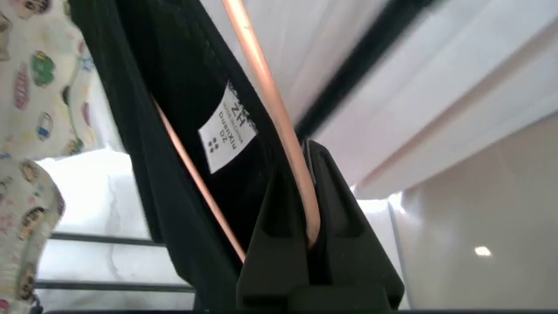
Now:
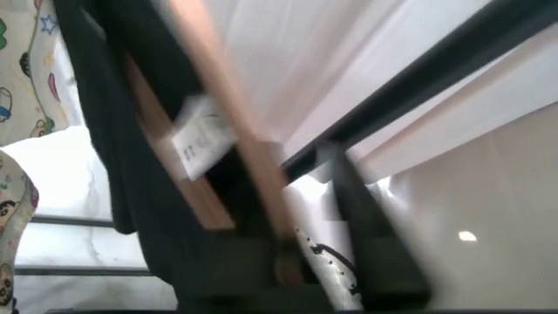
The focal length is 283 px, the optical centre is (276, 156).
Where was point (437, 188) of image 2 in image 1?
[448, 203]
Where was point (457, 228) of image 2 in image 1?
[472, 244]
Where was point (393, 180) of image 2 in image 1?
[405, 195]
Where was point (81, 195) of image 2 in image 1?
[103, 214]
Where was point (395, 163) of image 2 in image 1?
[402, 179]
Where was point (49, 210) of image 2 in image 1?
[73, 228]
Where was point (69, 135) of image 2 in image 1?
[94, 159]
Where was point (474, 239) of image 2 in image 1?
[489, 254]
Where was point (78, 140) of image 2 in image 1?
[102, 164]
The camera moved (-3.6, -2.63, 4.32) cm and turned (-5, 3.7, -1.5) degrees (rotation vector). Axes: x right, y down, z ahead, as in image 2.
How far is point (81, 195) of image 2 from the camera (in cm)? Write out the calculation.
Same point in image 1: (103, 214)
Lens distortion: small
Without the rotation = (103, 214) rotated by (5, -3.7, 1.5) degrees = (78, 186)
Disparity in y = 186 - 195 = -9 px, too small to triangulate
Depth ≈ 92.6 cm
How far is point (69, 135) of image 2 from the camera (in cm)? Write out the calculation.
Same point in image 1: (94, 159)
Lens distortion: small
Without the rotation = (94, 159) rotated by (5, -3.7, 1.5) degrees = (67, 129)
Disparity in y = 129 - 135 = -6 px, too small to triangulate
Depth ≈ 96.3 cm
